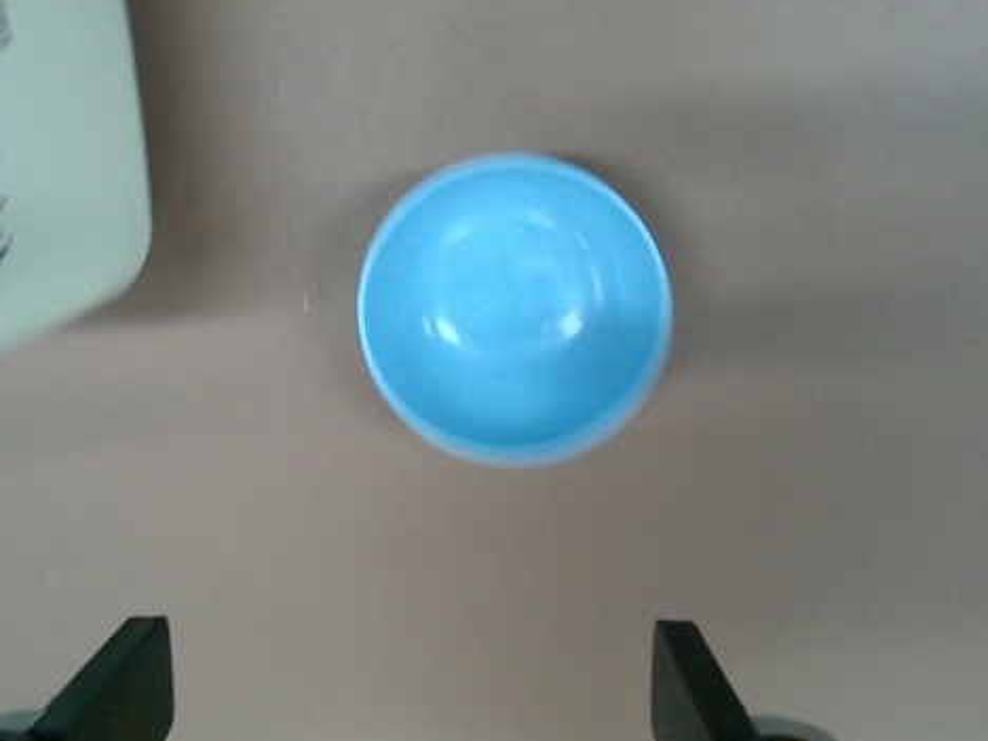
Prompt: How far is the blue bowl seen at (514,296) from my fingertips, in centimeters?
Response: Something like 24.2 centimeters.

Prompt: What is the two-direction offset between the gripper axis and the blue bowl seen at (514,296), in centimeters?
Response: It's 3.4 centimeters to the right and 7.2 centimeters up in the gripper's frame.

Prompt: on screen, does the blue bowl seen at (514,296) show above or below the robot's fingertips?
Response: The blue bowl seen at (514,296) appears above the robot's fingertips in the picture.

